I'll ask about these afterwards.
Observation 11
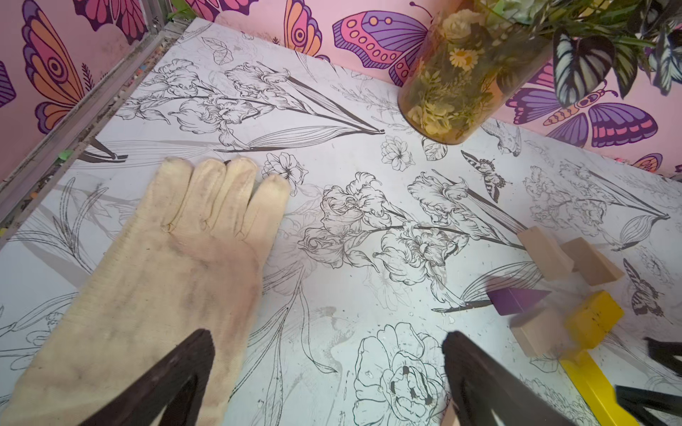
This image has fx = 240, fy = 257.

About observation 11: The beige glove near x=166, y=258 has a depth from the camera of 21.2 centimetres.
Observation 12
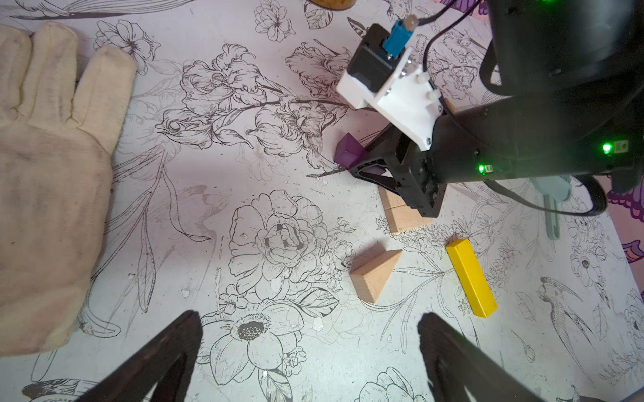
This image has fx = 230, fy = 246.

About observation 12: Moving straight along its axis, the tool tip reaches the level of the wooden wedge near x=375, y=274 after 11.0 centimetres.
